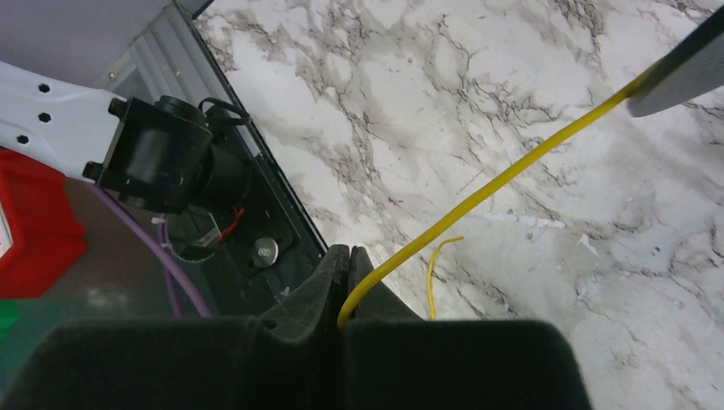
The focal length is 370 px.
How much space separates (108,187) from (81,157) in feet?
0.085

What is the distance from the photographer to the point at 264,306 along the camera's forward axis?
0.360 metres

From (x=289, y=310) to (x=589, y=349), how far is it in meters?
0.266

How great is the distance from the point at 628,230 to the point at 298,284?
0.276m

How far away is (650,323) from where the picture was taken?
0.254 meters

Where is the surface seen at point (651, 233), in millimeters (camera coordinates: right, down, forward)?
(207, 19, 263)

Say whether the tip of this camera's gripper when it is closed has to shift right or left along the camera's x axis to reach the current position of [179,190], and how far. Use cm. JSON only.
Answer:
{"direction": "left", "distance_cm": 13.6}

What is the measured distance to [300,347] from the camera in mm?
44

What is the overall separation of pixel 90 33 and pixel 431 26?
1.437ft

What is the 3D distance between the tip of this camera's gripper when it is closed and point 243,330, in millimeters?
115

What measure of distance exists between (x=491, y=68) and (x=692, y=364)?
0.263 meters

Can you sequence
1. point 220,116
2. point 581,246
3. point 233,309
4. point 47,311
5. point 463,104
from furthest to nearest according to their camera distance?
point 47,311
point 220,116
point 233,309
point 463,104
point 581,246

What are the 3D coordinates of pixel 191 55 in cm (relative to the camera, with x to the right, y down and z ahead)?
(-21.9, -19.2, 46.8)

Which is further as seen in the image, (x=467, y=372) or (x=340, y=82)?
(x=340, y=82)

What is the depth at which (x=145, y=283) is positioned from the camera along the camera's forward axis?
419mm

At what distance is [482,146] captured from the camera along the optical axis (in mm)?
317

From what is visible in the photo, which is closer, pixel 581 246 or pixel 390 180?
pixel 581 246

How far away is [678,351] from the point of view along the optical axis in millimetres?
246

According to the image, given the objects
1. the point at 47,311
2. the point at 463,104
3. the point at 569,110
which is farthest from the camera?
the point at 47,311

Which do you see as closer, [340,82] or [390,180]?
[390,180]

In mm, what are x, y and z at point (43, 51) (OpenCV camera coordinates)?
(-403, -195, 460)

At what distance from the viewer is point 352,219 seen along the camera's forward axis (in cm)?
34.8

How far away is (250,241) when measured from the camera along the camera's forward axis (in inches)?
14.78

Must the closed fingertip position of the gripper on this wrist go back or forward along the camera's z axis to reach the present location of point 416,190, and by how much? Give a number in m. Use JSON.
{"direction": "forward", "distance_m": 0.182}

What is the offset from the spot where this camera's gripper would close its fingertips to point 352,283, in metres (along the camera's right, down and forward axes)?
(0.002, 0.002, -0.048)

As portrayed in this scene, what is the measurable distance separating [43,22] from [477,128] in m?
0.517

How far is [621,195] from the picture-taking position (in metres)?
0.274
